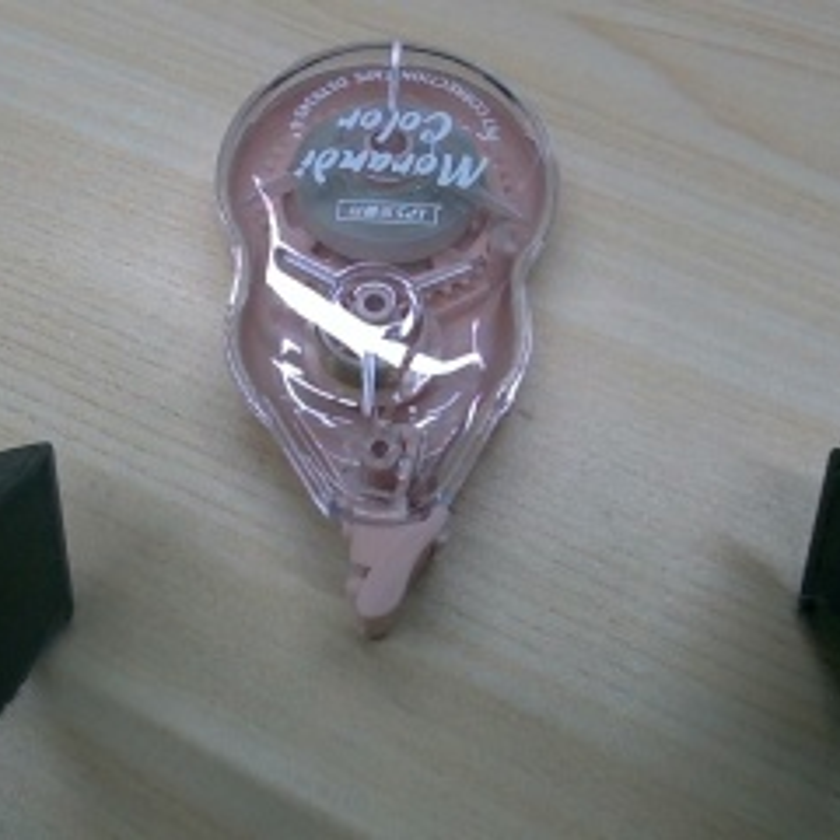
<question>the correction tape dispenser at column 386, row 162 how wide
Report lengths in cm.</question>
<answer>About 4.3 cm, judging by the image.</answer>
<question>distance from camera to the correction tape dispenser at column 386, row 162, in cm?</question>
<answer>Somewhere near 11.2 cm.</answer>
